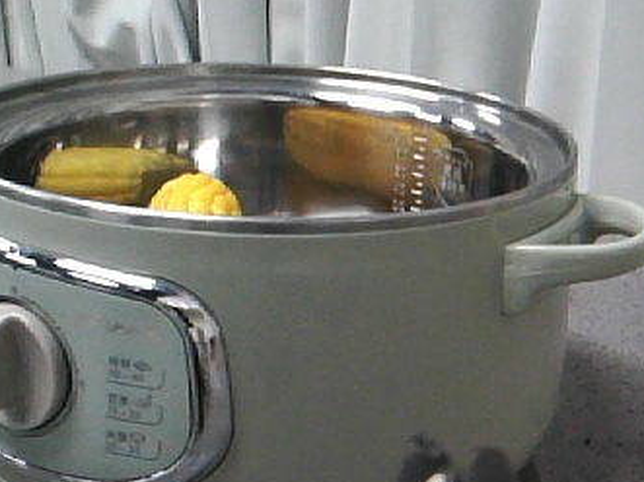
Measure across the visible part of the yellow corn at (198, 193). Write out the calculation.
Real span: about 3.5 cm
Endpoints: (157, 191), (237, 195)
Span in pixels = sqrt((237 - 157)^2 + (195 - 191)^2) = 80 px
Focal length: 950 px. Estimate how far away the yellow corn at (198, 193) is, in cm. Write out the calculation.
Depth = focal length * real span / span in pixels = 950 * 3.5 / 80 = 41.6 cm
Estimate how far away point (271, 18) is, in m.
0.874
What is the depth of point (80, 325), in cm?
27.6
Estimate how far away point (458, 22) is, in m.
0.780
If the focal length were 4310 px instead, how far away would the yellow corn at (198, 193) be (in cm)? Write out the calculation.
Depth = focal length * real span / span in pixels = 4310 * 3.5 / 80 = 188.6 cm
